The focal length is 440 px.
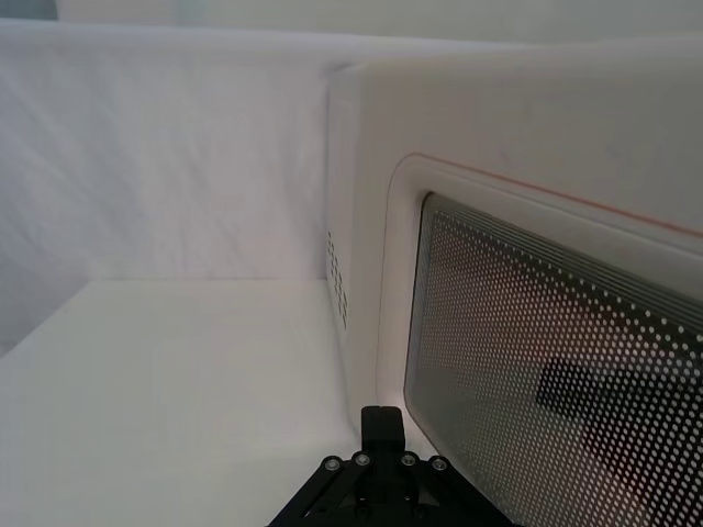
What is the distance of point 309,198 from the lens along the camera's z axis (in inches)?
20.86

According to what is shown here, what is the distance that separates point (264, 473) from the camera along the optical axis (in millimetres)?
274

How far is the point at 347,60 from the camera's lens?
1.553 ft

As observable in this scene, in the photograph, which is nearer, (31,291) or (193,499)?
(193,499)

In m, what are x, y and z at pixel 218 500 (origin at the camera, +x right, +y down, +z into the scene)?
(-0.081, 0.140, 0.255)

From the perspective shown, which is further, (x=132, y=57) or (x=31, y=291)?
(x=31, y=291)

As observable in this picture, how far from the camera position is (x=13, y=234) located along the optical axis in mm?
502

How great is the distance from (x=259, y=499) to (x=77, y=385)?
0.195 metres

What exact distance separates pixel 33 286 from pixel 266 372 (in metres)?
0.360

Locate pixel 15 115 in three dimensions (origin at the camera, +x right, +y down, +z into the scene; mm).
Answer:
(-358, -156, 454)

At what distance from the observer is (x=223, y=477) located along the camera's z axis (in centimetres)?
27.0

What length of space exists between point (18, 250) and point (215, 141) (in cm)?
27.2

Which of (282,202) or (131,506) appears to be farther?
(282,202)

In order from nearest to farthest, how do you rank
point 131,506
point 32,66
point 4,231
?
point 131,506, point 32,66, point 4,231

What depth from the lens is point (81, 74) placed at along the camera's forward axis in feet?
1.463

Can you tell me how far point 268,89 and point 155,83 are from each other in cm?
11.8

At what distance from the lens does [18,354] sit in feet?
1.268

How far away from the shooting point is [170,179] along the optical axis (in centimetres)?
50.2

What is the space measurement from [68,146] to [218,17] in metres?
0.247

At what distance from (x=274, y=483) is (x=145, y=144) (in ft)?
1.282

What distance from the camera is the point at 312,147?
1.659 ft

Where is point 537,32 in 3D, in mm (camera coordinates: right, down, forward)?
(254, -324, 603)

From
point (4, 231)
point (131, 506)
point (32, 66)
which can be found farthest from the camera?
point (4, 231)
